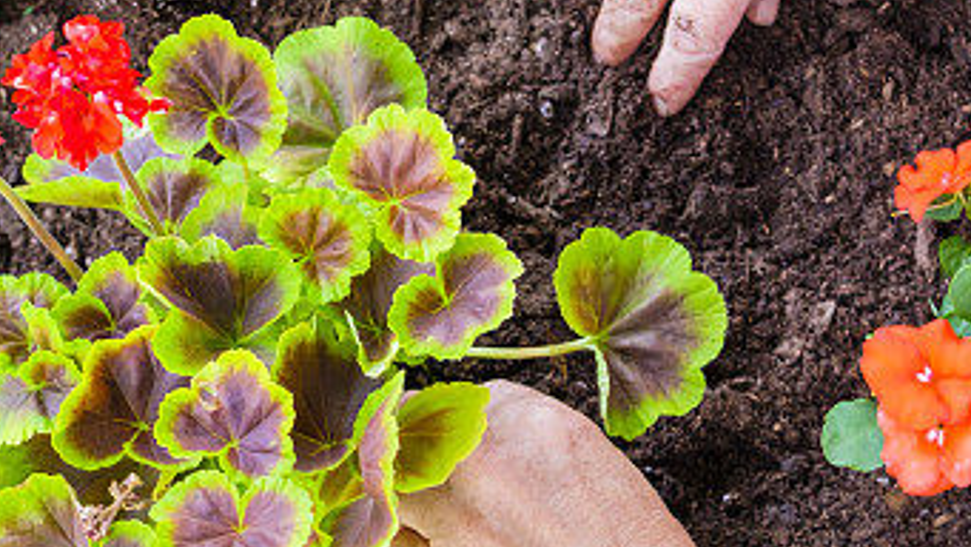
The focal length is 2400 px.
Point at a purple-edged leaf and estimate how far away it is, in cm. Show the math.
Location: (642, 323)
Edges: (610, 229), (670, 414)
Apparent size = √((670 − 610)² + (414 − 229)²) = 194 px
Physical size ≈ 7.2 cm
Depth = focal length × physical size / apparent size = 2400 × 7.2 / 194 = 89.1 cm
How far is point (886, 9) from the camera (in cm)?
101.2
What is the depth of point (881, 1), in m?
1.012
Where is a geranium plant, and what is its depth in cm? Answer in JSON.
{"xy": [197, 394], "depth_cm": 80.1}
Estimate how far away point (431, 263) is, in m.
0.869
